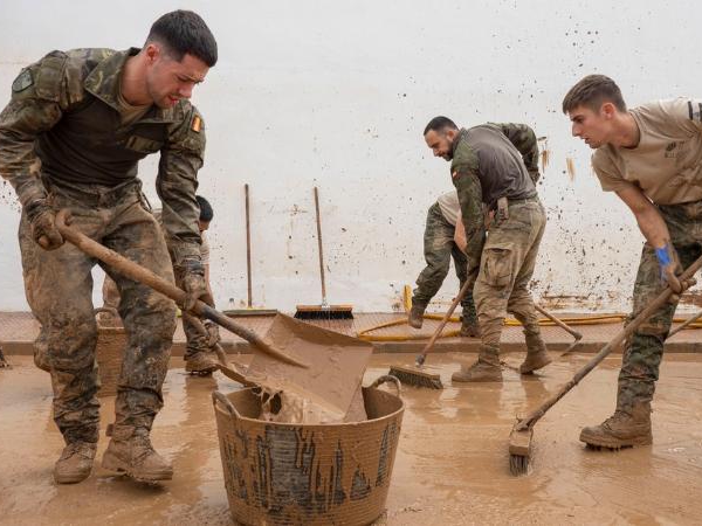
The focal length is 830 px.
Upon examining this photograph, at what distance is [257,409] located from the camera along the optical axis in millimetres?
3174

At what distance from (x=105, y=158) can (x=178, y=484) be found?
135 cm

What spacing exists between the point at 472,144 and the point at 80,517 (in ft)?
11.5

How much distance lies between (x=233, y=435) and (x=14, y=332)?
5.48 meters

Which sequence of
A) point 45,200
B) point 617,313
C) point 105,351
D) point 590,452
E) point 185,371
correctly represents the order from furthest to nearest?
1. point 617,313
2. point 185,371
3. point 105,351
4. point 590,452
5. point 45,200

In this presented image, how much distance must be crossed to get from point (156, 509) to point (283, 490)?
2.06 ft

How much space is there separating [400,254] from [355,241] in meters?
0.54

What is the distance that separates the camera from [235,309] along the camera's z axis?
908 centimetres

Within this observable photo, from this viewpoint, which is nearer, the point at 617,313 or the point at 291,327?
the point at 291,327

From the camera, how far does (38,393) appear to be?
17.4ft

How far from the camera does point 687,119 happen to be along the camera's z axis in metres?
3.52

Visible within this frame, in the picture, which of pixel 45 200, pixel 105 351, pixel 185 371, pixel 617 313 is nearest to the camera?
pixel 45 200

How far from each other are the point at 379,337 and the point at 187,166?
3.99 meters

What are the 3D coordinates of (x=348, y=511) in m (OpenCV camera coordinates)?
(-0.01, 0.83, 2.77)

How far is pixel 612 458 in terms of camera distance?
3680 mm

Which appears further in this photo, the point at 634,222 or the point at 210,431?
the point at 634,222

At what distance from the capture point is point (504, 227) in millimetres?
5483

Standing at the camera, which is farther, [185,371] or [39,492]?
[185,371]

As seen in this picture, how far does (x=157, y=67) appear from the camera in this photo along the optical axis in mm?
3167

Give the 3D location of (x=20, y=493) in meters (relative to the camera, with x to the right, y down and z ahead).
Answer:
(-1.27, 0.89, 3.27)

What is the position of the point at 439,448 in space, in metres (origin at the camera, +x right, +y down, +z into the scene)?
(0.42, 0.87, 3.90)

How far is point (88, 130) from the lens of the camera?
3343mm

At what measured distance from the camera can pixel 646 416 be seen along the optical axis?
3.88 metres
